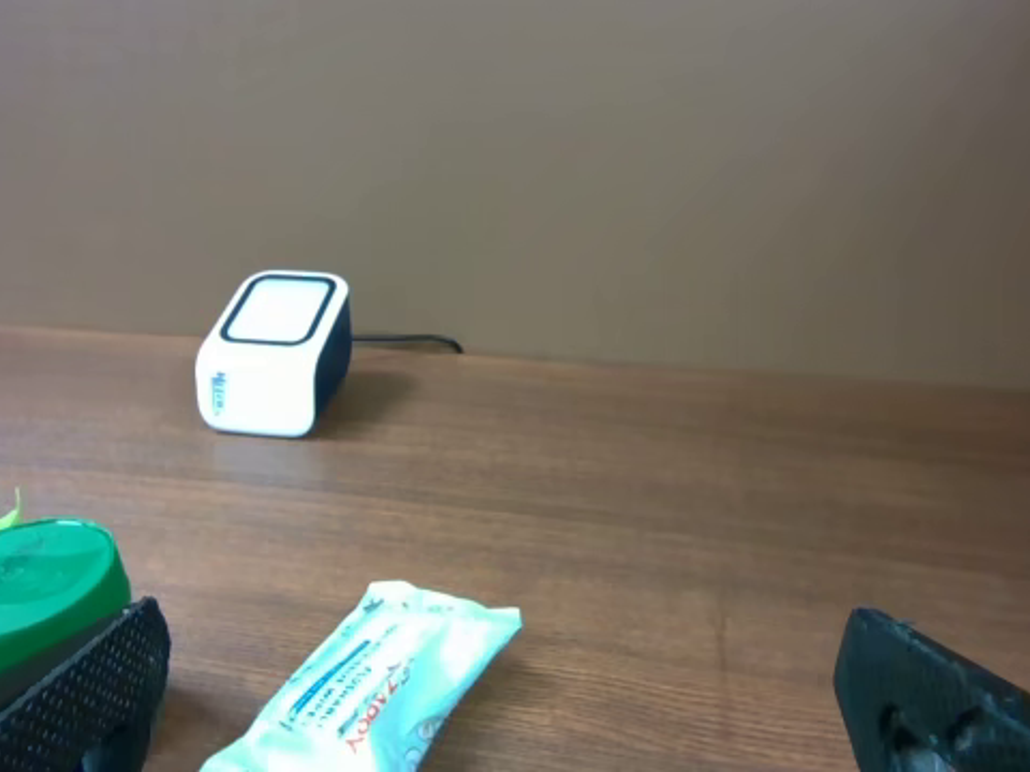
The depth at the scanner @ (271,352) is 0.49 m.
From the image, the width of the scanner @ (271,352) is estimated at 0.11 m.
